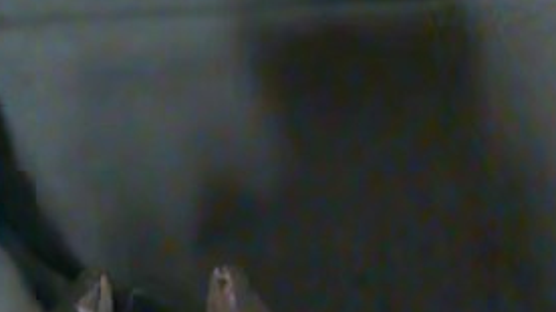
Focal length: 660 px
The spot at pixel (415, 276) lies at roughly 8.3 inches from the camera.
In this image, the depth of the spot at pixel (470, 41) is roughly 9.1 inches.
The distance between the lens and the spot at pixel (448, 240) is 8.5 inches.
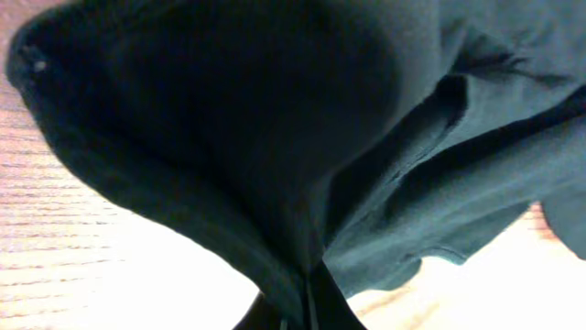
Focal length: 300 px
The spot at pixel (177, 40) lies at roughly 4.4 inches from the camera.
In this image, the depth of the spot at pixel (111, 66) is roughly 4.3 inches.
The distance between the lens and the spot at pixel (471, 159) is 6.7 inches.
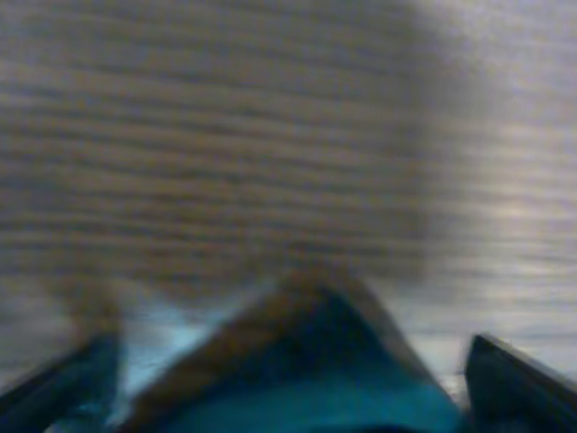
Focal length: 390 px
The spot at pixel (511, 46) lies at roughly 4.4 inches from the camera.
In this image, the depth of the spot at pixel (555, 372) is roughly 5.2 inches.
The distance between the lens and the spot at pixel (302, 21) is 3.9 inches.
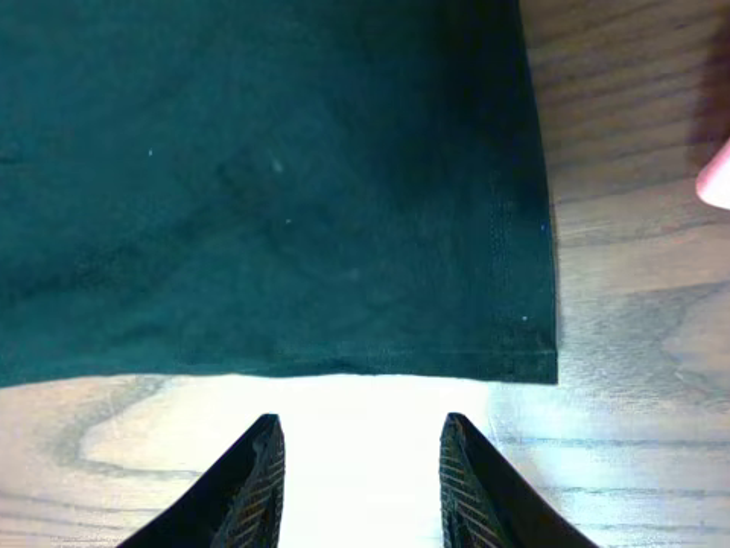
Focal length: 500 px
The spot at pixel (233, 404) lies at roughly 7.4 inches from the camera.
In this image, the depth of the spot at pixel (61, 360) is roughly 7.8 inches.
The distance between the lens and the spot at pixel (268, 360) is 7.0 inches.
